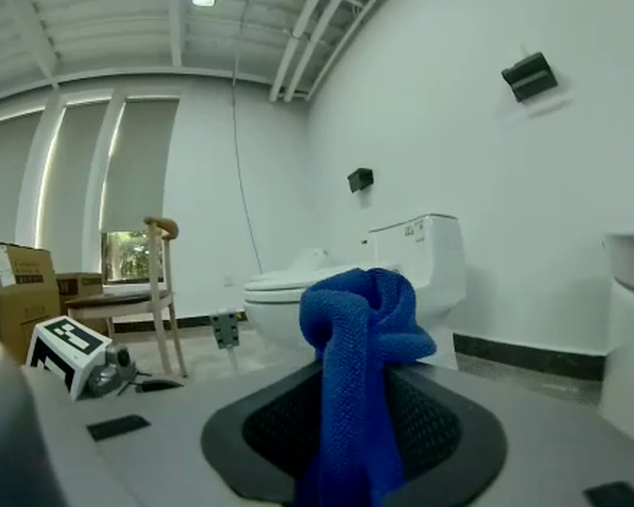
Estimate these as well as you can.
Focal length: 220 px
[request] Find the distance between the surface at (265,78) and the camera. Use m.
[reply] 2.22 metres, roughly.
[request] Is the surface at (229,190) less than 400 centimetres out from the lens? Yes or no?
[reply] Yes.
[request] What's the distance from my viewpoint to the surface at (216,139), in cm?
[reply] Roughly 221 centimetres.
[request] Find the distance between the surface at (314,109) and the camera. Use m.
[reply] The surface at (314,109) sits about 2.32 metres away.
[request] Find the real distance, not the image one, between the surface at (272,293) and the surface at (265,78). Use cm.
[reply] ~279 centimetres
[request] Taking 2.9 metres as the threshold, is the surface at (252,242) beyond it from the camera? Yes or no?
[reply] No.
